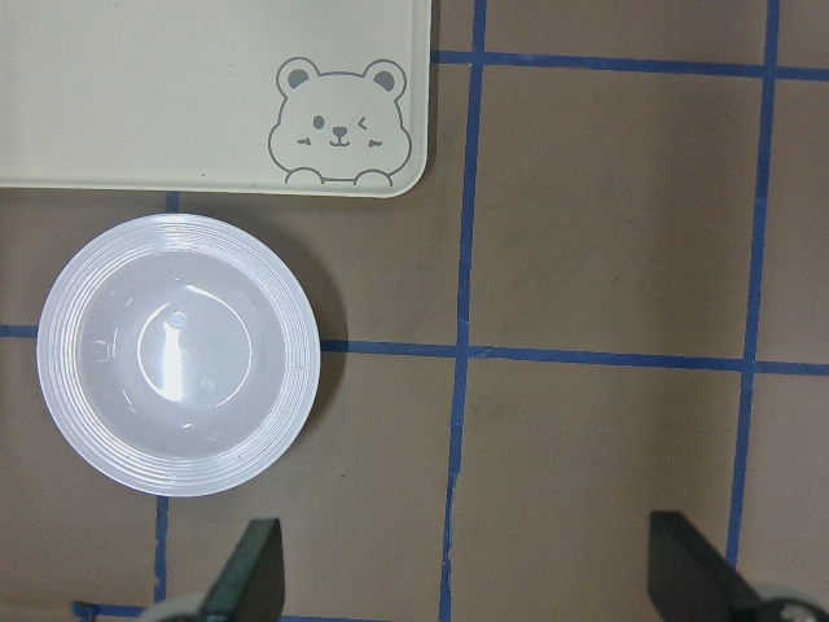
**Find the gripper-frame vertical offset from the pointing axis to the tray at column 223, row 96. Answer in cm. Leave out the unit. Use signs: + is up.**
19.5

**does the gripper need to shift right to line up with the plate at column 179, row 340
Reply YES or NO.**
NO.

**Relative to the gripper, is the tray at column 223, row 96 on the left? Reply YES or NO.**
YES.

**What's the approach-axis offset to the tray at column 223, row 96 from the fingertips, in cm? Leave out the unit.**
35.3

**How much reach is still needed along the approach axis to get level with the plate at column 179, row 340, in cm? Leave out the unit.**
33.9

